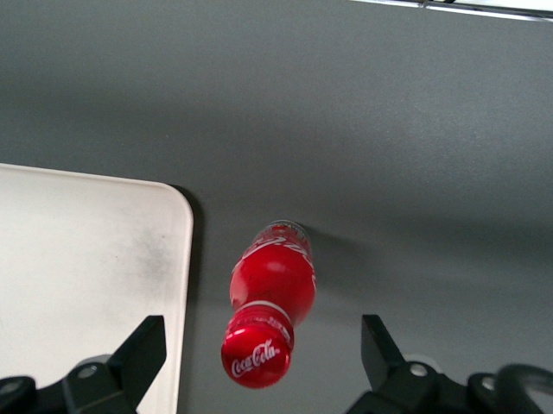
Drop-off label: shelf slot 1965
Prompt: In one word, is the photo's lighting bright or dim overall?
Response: Dim

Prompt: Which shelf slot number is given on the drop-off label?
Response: Slot 1965

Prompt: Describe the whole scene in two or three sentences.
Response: A red Coca-Cola bottle stands on a plain grey surface, seen from above. A pale, round-cornered flat object, possibly a tray or board, is at the left. Two black gripper fingers reach in from the bottom edge.

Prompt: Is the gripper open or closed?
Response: The gripper is open, with a wide gap between its fingers.

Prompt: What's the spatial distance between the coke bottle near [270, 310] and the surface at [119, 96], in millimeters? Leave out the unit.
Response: 259

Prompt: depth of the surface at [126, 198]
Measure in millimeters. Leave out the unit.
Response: 305

